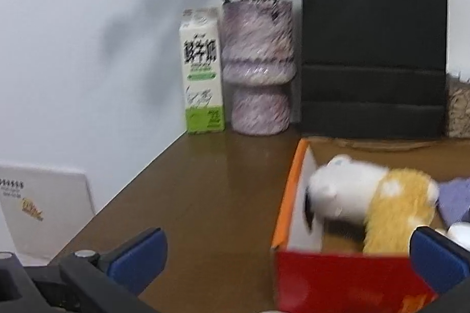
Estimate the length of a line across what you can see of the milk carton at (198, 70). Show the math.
True size ≈ 7.1 cm
Endpoints: (182, 71), (220, 69)
Size in pixels = √((220 − 182)² + (71 − 69)²) = 38 px
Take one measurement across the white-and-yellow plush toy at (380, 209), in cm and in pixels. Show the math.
True size ≈ 11.4 cm
Endpoints: (307, 194), (431, 220)
Size in pixels = √((431 − 307)² + (220 − 194)²) = 127 px
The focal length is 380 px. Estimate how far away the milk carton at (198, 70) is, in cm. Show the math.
Depth = focal length × true size / size in pixels = 380 × 7.1 / 38 = 71.0 cm
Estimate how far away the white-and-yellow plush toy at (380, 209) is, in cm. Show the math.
Depth = focal length × true size / size in pixels = 380 × 11.4 / 127 = 34.1 cm
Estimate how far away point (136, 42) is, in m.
0.783
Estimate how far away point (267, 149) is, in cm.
62.1
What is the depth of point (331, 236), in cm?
37.0
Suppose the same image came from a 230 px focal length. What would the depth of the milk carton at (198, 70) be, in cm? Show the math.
Depth = focal length × true size / size in pixels = 230 × 7.1 / 38 = 43.0 cm
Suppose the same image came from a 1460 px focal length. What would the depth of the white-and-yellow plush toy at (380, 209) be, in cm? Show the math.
Depth = focal length × true size / size in pixels = 1460 × 11.4 / 127 = 131.1 cm
